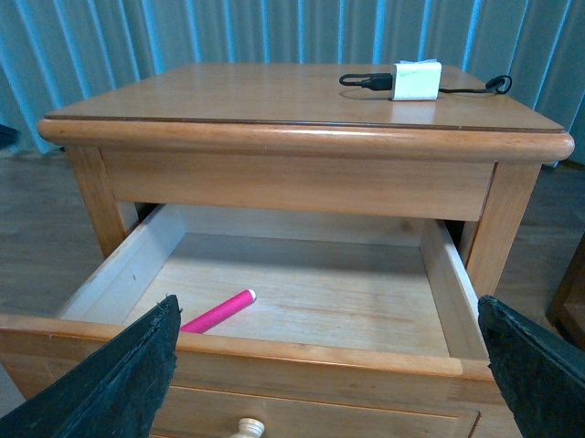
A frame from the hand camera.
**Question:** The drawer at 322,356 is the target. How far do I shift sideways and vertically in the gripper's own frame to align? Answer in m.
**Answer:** 0.010 m to the right; 0.111 m down

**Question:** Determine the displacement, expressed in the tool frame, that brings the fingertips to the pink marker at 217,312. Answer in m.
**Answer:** 0.089 m to the left; 0.204 m down; 0.209 m forward

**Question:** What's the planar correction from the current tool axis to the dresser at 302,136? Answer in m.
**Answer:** 0.001 m to the left; 0.021 m down

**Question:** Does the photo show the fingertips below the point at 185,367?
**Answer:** no

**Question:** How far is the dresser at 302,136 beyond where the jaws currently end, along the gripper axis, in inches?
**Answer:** 9.1 in

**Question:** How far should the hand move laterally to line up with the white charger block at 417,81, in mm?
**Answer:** 115 mm to the right

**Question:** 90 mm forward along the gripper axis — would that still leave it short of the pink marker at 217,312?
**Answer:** yes

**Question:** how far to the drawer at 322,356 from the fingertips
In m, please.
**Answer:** 0.134 m

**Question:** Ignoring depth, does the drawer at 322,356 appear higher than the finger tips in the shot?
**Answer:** no

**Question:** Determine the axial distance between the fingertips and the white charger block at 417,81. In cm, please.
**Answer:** 31.0 cm

